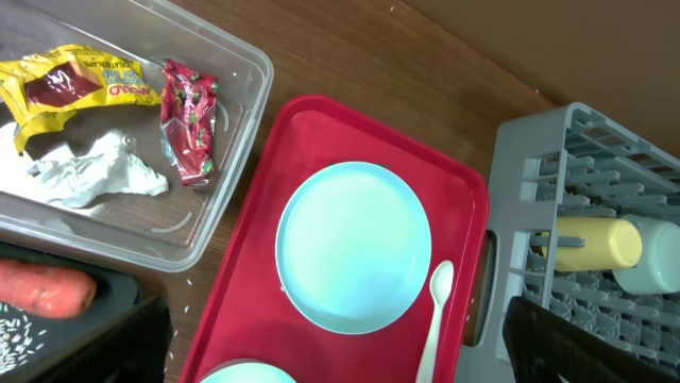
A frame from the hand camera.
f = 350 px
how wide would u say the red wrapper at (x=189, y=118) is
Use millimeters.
roughly 46 mm
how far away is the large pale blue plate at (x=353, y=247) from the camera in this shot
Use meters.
roughly 0.393 m
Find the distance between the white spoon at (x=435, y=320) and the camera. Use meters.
roughly 0.416 m
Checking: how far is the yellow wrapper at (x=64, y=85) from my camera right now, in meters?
roughly 0.266 m
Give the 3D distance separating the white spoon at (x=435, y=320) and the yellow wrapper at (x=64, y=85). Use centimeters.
roughly 43.4 cm
